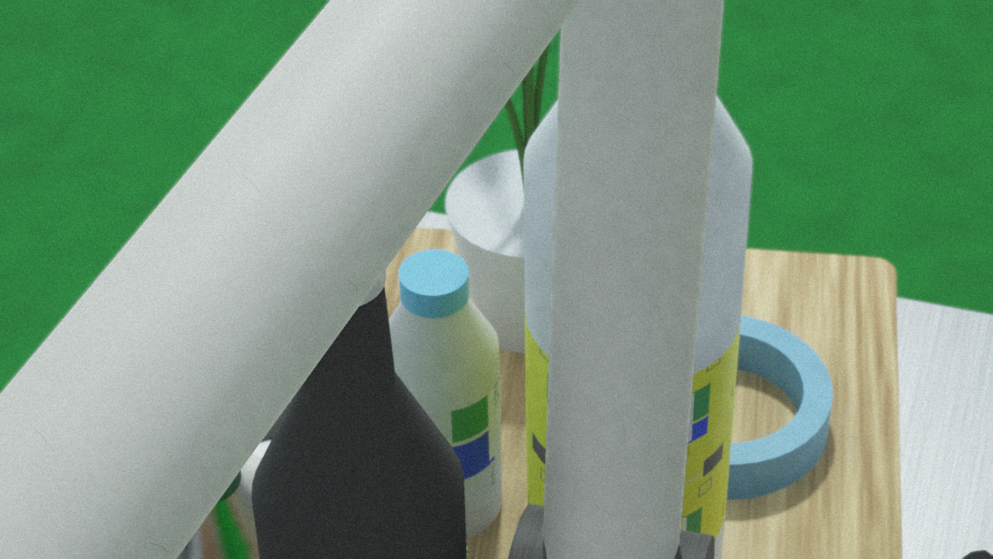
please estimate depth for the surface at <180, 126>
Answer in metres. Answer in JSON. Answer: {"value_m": 2.417}
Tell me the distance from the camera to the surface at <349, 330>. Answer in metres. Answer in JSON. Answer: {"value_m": 0.703}
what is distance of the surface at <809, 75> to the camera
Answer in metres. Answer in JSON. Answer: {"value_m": 2.469}
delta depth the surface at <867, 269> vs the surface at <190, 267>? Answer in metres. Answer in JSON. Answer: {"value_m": 0.695}
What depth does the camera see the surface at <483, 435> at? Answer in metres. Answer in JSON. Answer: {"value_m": 0.964}
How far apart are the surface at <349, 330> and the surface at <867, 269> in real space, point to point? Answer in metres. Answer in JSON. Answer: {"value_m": 0.497}
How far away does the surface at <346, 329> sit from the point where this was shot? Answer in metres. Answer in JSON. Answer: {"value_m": 0.703}
